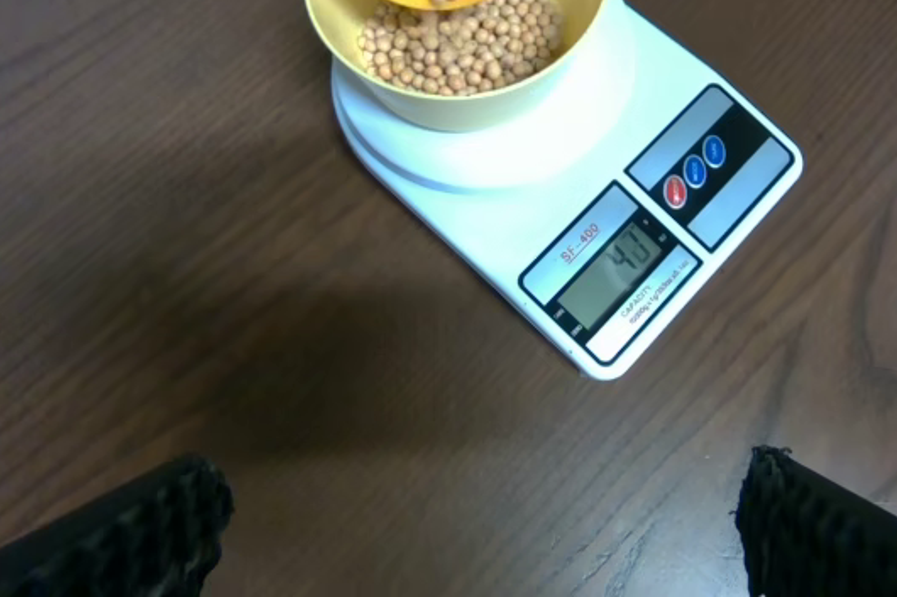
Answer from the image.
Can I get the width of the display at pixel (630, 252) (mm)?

About 19 mm, judging by the image.

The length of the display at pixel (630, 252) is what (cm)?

I'd guess 5.1 cm.

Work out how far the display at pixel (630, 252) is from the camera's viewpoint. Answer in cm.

Around 24.8 cm.

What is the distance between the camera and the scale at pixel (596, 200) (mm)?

252 mm, roughly.

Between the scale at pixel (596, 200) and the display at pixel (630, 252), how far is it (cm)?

They're about 2.9 cm apart.

